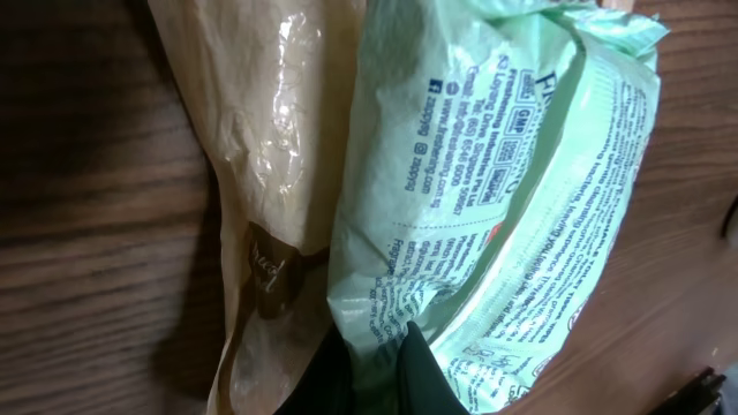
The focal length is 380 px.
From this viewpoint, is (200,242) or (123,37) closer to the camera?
(123,37)

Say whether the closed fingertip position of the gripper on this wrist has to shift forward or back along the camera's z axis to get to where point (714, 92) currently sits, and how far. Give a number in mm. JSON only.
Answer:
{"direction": "forward", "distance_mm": 114}

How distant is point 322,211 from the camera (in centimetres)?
9.2

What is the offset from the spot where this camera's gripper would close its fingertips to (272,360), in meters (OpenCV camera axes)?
(-0.025, 0.007, 0.005)

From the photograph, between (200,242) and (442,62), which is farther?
(200,242)

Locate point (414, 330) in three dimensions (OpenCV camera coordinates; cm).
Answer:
(1.0, 2.7, 8.4)

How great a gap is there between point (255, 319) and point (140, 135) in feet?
0.173

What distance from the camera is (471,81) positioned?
66 millimetres

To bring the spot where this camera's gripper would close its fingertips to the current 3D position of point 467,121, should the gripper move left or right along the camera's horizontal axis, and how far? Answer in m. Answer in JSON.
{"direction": "right", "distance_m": 0.019}

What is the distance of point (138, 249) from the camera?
0.094 m

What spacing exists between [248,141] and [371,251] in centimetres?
3.7

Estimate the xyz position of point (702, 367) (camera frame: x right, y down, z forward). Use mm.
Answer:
(423, 202, 472)

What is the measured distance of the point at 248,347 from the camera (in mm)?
101

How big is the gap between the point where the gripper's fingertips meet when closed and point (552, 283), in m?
0.054

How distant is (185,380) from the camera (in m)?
0.116

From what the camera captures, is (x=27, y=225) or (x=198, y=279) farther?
(x=198, y=279)

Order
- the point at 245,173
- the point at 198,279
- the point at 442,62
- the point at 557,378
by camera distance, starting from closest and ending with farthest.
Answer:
the point at 442,62 < the point at 245,173 < the point at 198,279 < the point at 557,378

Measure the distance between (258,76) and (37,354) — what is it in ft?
0.290

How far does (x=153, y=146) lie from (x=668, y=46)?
21.4 cm

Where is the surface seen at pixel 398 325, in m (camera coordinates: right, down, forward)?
(0.006, 0.025, 0.080)

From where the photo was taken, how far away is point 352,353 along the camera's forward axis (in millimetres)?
75

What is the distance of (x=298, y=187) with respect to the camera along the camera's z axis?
8.9 centimetres

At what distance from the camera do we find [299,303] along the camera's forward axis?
96 mm

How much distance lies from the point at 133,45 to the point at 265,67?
1.08 inches

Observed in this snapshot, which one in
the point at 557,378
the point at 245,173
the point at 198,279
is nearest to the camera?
the point at 245,173

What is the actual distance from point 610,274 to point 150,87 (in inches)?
10.38

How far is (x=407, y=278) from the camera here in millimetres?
79
